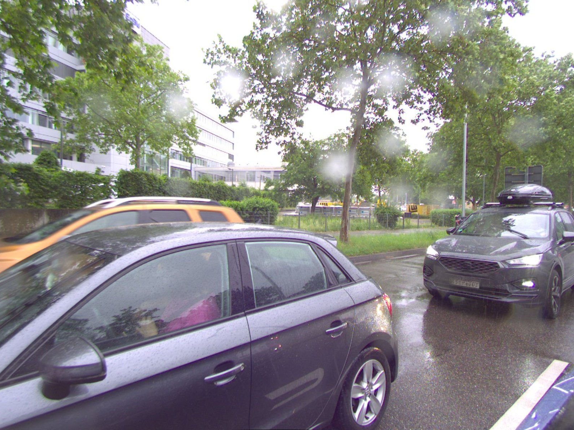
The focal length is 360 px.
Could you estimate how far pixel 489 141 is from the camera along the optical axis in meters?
22.5

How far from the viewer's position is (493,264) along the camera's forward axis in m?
5.32

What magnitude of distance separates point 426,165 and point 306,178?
10.8 meters

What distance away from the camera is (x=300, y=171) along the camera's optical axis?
33.8m

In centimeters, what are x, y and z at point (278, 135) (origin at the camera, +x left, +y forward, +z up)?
(36, 1499, 321)

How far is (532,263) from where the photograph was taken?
5.08 m

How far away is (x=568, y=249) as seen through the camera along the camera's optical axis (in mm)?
5889

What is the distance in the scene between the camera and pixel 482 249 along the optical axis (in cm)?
540

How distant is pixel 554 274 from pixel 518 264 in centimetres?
56

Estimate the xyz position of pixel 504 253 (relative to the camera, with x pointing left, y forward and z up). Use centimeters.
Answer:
(-312, 520, -54)

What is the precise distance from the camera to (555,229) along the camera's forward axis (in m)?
5.87

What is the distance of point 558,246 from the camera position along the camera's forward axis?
18.1ft

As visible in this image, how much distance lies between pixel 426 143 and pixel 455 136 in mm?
1784

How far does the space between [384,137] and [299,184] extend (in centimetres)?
2060

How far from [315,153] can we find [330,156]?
408 centimetres

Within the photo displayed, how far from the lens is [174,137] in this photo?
108 ft

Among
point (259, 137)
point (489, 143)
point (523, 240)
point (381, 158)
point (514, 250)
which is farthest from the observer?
point (489, 143)

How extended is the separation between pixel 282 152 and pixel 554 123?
66.5ft

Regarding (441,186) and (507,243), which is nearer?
(507,243)

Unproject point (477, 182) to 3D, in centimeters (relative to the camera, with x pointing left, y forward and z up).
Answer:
(-2411, 4561, 397)

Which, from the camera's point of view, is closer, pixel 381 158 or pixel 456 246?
pixel 456 246

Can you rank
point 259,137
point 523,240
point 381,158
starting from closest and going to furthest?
1. point 523,240
2. point 259,137
3. point 381,158

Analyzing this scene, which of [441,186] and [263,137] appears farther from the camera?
[441,186]
